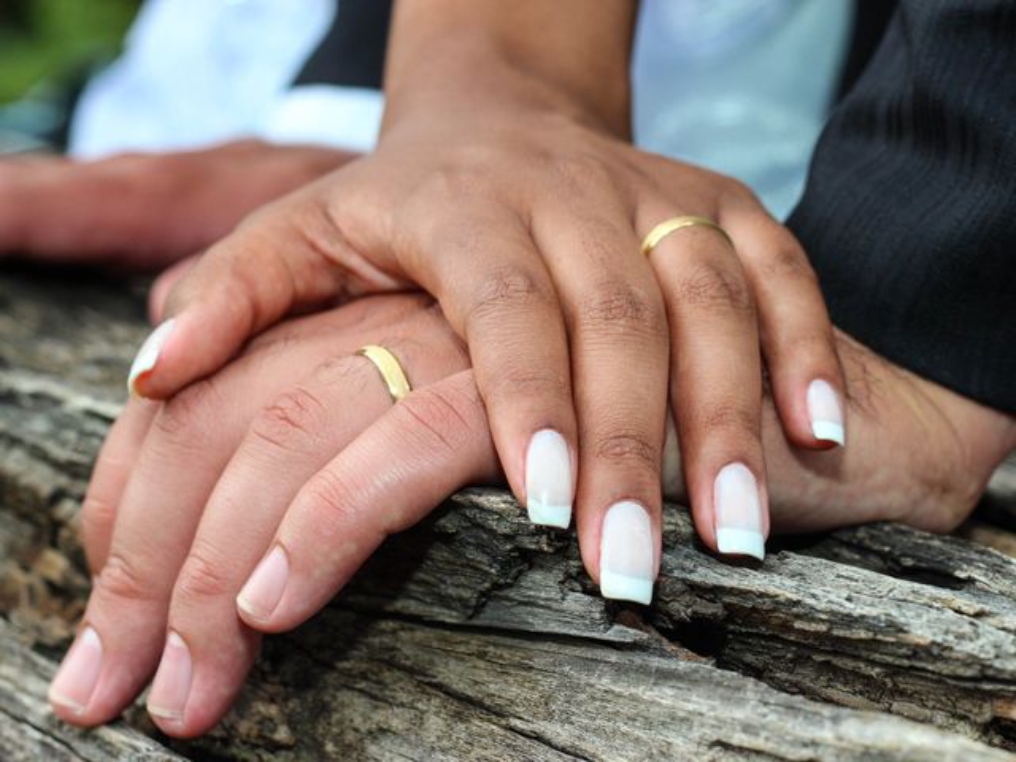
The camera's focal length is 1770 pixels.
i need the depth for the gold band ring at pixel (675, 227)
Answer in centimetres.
37.6 centimetres
